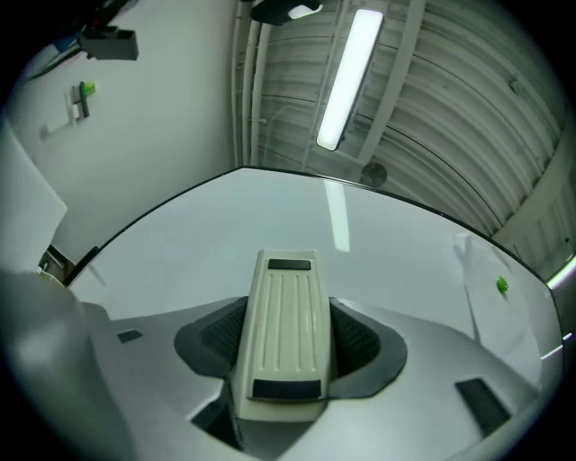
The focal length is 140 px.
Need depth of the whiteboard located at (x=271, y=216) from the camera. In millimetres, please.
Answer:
184
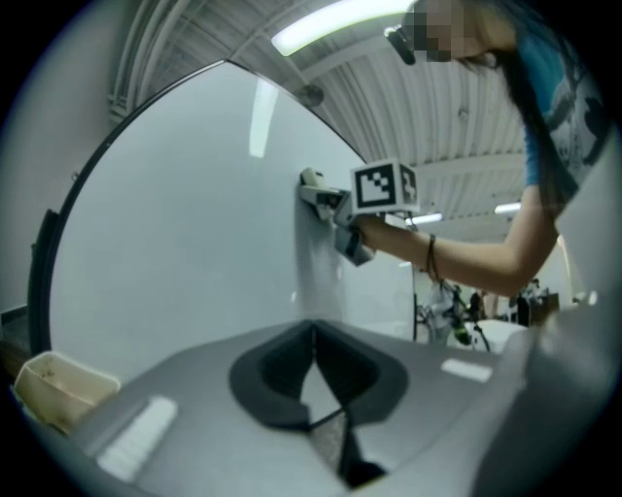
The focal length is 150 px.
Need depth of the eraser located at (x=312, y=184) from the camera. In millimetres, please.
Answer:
277
